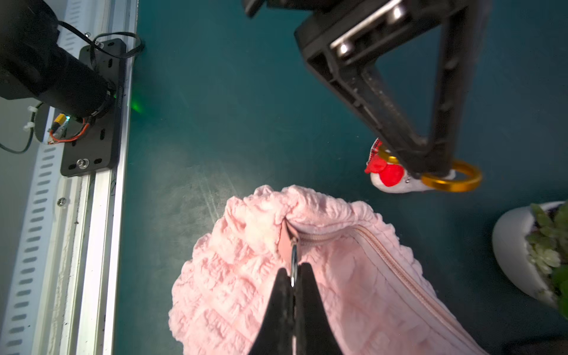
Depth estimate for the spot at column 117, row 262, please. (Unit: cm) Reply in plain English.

It's about 23.0 centimeters away.

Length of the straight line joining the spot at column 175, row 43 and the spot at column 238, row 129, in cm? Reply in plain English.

My estimate is 18.3 centimeters.

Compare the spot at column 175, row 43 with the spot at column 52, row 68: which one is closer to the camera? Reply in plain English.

It looks like the spot at column 52, row 68 is nearer.

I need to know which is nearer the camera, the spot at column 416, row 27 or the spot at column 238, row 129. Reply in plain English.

Pretty sure it's the spot at column 416, row 27.

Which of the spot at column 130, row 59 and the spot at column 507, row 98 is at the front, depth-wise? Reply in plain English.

That's the spot at column 507, row 98.

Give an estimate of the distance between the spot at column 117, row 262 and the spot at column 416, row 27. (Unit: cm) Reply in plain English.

About 32.3 centimeters apart.

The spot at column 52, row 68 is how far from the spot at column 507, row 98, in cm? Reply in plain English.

Around 51.7 centimeters, point to point.

